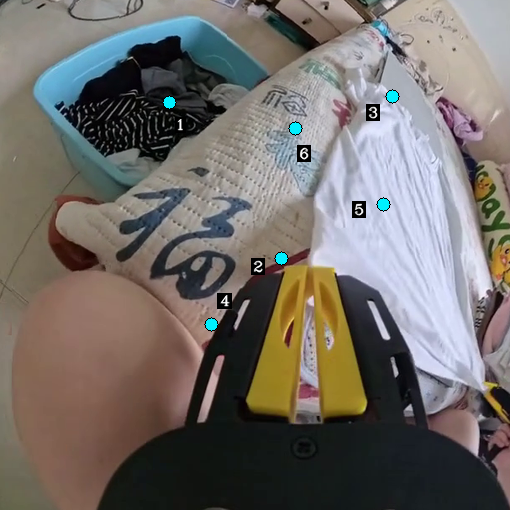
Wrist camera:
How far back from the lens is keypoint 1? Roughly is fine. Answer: 51 centimeters
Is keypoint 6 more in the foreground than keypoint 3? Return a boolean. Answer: true
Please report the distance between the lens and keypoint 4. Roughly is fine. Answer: 17 centimeters
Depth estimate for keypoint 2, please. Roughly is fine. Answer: 20 centimeters
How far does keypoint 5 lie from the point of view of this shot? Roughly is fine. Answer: 30 centimeters
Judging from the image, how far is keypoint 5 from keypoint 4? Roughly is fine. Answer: 28 centimeters
